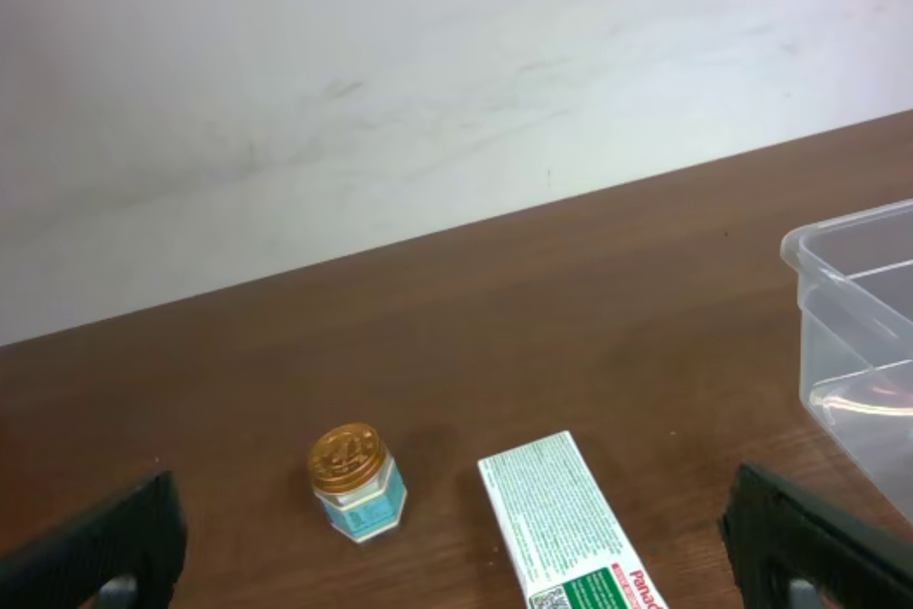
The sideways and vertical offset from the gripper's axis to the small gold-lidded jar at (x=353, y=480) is 5.2 centimetres left and 13.0 centimetres down.
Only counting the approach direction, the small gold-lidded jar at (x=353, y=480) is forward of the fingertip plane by 13.8 centimetres.
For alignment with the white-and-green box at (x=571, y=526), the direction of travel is right.
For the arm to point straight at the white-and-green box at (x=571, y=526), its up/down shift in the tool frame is 12.3 centimetres down.
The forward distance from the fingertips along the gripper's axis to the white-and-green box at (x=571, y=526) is 10.4 centimetres.
